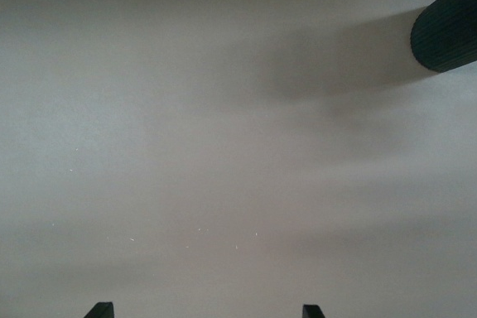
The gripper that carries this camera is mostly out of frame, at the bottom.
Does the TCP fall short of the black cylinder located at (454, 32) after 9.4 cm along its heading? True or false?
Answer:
true
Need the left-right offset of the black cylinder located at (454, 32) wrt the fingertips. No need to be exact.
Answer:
right 27 cm
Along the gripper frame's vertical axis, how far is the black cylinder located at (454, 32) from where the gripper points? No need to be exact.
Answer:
up 22 cm
